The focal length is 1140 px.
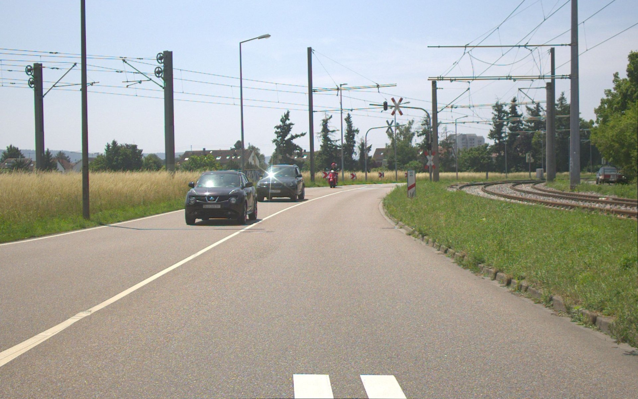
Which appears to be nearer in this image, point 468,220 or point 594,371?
point 594,371

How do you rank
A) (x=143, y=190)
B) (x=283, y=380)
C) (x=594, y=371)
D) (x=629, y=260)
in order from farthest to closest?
(x=143, y=190) > (x=629, y=260) > (x=594, y=371) > (x=283, y=380)

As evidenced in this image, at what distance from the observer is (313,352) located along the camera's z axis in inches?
398

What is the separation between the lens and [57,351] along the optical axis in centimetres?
1023

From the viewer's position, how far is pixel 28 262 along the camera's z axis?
19877 mm

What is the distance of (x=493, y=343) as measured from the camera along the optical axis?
10.8 m

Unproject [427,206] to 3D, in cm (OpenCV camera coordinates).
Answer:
(346, 35, 3570)

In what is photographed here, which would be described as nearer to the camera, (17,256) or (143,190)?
(17,256)

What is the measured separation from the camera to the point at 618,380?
902cm

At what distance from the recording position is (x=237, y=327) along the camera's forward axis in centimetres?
1166

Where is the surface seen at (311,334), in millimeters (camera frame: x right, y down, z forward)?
(-53, 1363, 11215)

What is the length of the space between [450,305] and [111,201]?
2775 centimetres

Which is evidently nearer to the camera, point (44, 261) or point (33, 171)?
point (44, 261)

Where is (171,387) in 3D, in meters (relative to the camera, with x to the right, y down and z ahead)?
(-1.07, 1.40, 8.38)

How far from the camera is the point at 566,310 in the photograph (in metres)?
13.2

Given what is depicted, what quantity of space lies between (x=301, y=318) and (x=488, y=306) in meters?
2.70

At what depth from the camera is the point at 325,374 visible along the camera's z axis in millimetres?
9003

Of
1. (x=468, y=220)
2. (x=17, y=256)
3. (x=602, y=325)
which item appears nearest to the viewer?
(x=602, y=325)

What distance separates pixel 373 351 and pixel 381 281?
21.6ft

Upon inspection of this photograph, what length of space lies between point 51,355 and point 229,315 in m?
3.19

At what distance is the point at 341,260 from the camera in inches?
804

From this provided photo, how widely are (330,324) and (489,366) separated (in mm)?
2729

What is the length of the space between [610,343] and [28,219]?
23775 millimetres
